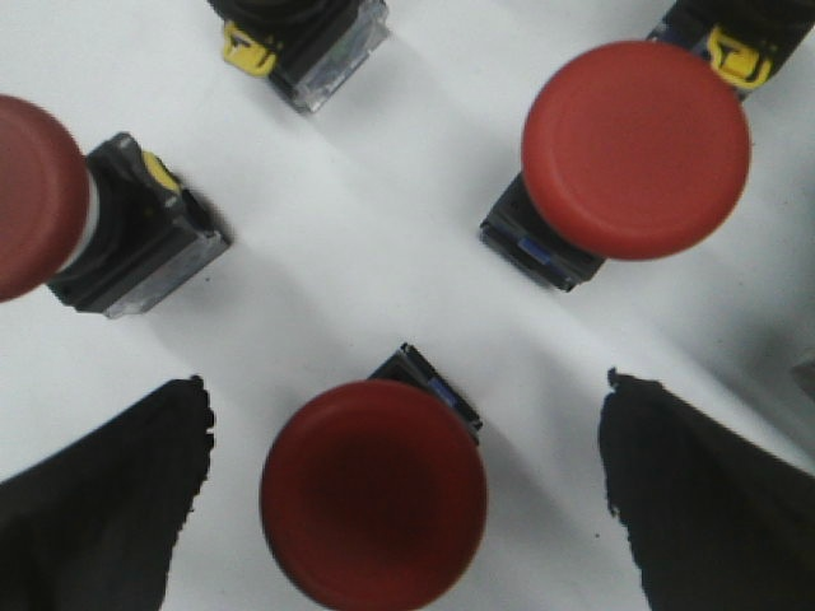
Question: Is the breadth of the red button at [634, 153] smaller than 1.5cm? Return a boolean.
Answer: False

